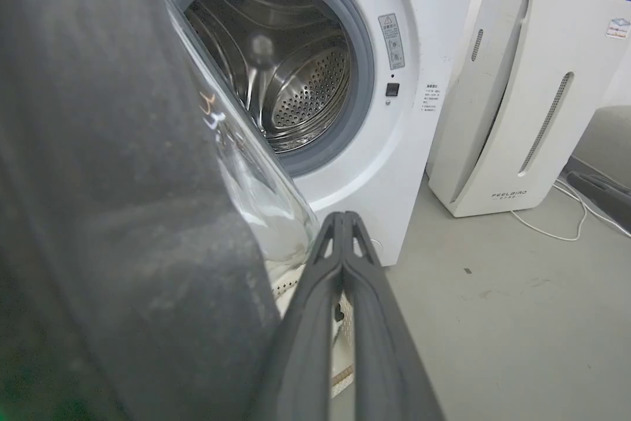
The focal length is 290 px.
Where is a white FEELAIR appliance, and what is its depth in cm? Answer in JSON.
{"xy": [503, 117], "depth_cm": 76.0}
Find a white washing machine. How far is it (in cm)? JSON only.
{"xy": [381, 151], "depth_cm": 56.0}
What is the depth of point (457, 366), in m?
0.60
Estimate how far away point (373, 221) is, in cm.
64.8
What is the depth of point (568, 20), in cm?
61.9
